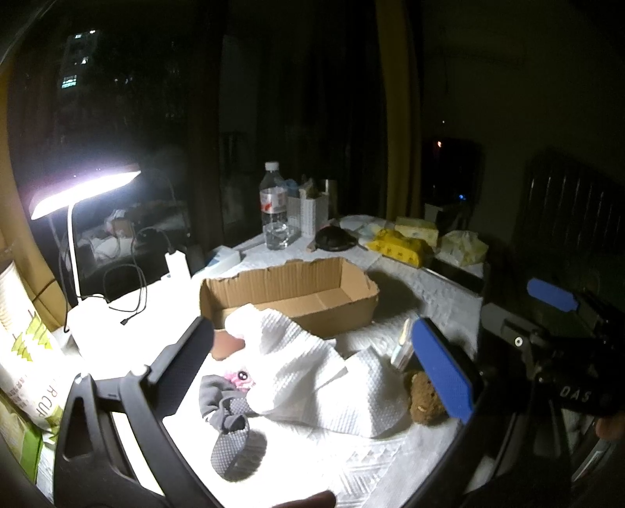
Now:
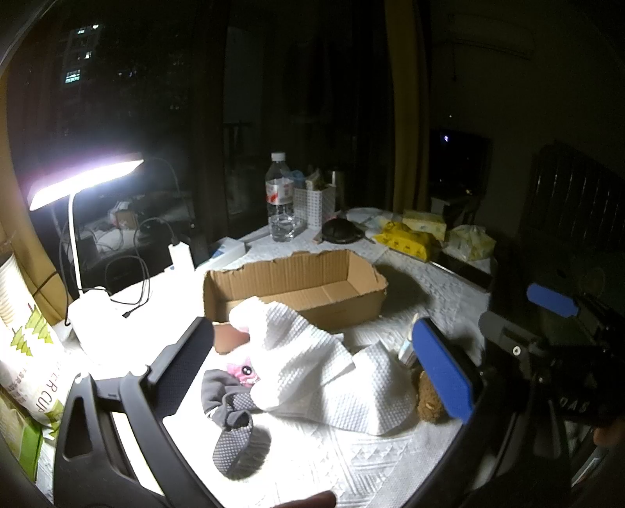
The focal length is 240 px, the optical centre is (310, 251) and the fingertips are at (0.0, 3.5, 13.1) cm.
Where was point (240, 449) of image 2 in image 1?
[237, 451]
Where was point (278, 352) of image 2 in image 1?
[273, 357]
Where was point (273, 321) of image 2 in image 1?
[267, 328]
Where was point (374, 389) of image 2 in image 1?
[366, 392]
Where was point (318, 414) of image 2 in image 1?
[313, 418]
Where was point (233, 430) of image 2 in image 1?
[230, 433]
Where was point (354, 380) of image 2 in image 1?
[347, 384]
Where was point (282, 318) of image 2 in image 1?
[276, 325]
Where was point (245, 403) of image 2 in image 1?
[241, 407]
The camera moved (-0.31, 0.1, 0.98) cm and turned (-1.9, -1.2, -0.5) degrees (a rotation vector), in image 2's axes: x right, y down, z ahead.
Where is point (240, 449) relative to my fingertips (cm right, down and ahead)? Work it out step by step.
Same point in image 1: (237, 451)
Lens distortion: too large to triangulate
Estimated depth ≈ 16.3 cm
Right of the camera ≈ -6.8 cm
Down from the camera ≈ 18.9 cm
Offset = (right, down, depth) - fingertips = (-6.8, 18.9, 16.3) - (0.0, 3.5, 13.1) = (-6.8, 15.4, 3.2) cm
Is that point where the fingertips would close? no
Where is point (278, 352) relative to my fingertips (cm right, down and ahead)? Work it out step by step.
Same point in image 1: (273, 357)
Lens distortion: small
Corrected for the turn = (273, 357) rotated by (1.9, 1.2, 0.5) degrees = (278, 347)
Parallax in y = 347 - 352 = -5 px, too small to triangulate
Estimated depth ≈ 23.7 cm
Right of the camera ≈ -3.4 cm
Down from the camera ≈ 10.7 cm
Offset = (right, down, depth) - fingertips = (-3.4, 10.7, 23.7) - (0.0, 3.5, 13.1) = (-3.4, 7.2, 10.6) cm
Is that point where the fingertips would close? no
